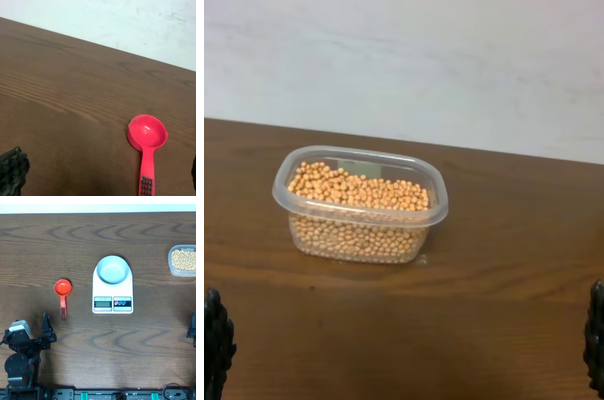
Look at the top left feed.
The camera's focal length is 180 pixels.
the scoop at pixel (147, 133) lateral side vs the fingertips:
right
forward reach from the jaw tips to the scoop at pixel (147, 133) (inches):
7.1
